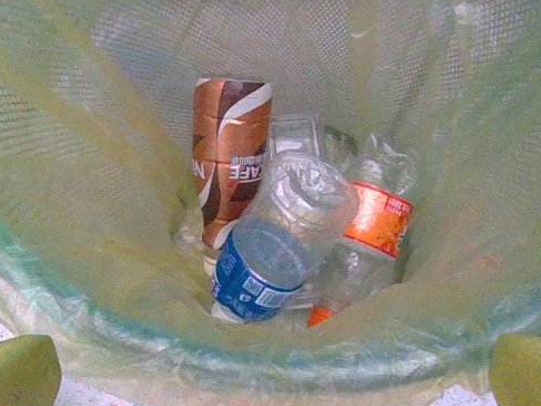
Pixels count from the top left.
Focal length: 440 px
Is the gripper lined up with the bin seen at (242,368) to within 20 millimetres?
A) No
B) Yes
B
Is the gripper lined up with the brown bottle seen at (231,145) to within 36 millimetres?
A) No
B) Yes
A
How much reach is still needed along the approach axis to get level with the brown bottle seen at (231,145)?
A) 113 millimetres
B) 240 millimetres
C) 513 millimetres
B
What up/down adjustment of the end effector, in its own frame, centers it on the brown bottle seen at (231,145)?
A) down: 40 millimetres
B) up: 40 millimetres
A
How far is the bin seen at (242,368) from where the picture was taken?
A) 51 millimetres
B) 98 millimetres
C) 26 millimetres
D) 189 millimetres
B
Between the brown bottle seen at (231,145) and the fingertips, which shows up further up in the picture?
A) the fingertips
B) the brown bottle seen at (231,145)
B
